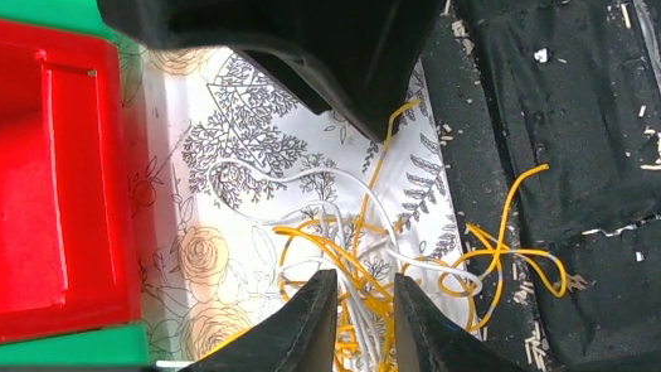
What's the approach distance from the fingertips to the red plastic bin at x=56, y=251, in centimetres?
Roughly 3.1 cm ahead of the tips.
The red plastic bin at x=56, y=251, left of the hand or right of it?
I'd say left.
